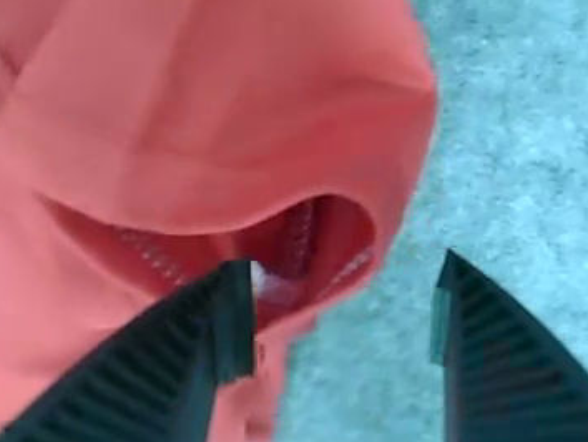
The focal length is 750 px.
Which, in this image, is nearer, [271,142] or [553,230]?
[271,142]

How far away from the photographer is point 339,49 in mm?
143

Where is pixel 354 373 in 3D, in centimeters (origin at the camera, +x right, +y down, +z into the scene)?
(1.6, 4.0, 20.3)

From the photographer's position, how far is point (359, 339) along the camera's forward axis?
19.8 cm

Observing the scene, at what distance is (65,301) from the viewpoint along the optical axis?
0.574 feet

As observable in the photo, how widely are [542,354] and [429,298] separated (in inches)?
3.47

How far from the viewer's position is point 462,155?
17.5 centimetres

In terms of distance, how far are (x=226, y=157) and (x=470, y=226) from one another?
0.065m

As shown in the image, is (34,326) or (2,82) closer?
(2,82)

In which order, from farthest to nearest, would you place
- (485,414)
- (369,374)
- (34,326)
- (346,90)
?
1. (369,374)
2. (34,326)
3. (346,90)
4. (485,414)

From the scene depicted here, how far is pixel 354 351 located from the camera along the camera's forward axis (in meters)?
0.200

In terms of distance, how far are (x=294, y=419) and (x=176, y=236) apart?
0.074 m

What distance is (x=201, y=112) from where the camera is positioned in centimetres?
15.3

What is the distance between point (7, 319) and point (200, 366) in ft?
0.297

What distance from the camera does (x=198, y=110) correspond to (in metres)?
0.153

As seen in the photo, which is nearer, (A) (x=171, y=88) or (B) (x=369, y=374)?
(A) (x=171, y=88)

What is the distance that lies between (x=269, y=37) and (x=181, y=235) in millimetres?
47

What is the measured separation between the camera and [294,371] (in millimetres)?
204

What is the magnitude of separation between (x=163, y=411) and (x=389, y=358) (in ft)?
0.367

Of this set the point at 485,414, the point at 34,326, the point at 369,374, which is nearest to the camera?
the point at 485,414

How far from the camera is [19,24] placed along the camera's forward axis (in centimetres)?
14.7

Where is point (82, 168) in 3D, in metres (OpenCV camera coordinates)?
(-0.045, -0.011, 0.158)

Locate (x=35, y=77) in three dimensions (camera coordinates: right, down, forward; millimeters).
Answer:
(-52, -29, 149)
